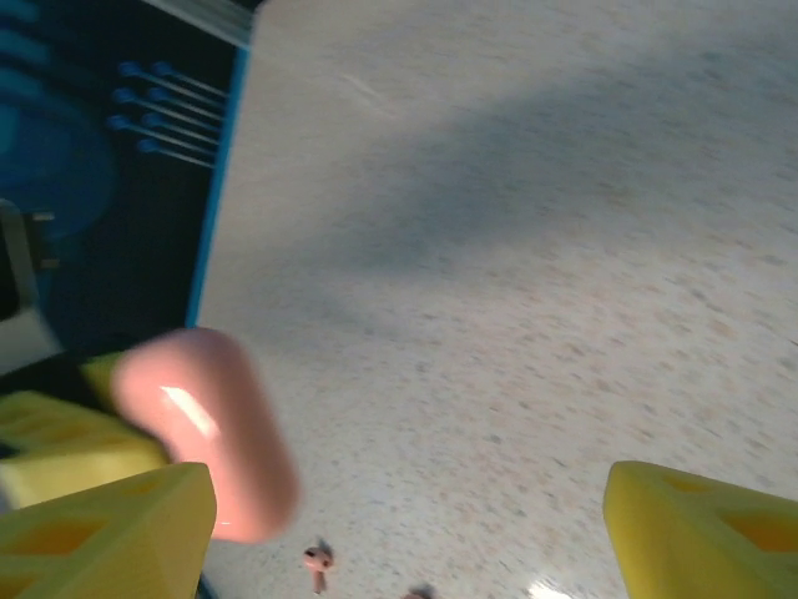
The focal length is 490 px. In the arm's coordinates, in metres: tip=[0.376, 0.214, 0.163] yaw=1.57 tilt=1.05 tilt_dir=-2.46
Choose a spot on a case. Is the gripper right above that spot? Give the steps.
Case: pixel (206, 431)
Going straight down, the gripper lands at: (696, 461)
Error right in the picture ≈ -0.047 m
Error up in the picture ≈ 0.011 m
Picture right, in the arm's axes = (cos(yaw), sin(yaw)) = (cos(1.57), sin(1.57)) = (0.001, 1.000)
Picture up, in the arm's axes = (-sin(yaw), cos(yaw)) = (-1.000, 0.001)
Move = error right × picture right + error up × picture up = -0.047 × (0.001, 1.000) + 0.011 × (-1.000, 0.001) = (-0.011, -0.047) m
New position = tip + move = (0.376, 0.214) + (-0.011, -0.047) = (0.365, 0.167) m
Length of the move = √((-0.011)² + (-0.047)²) = 0.048 m
Lined up (within 0.02 m)? 0.048 ≥ 0.02, so no
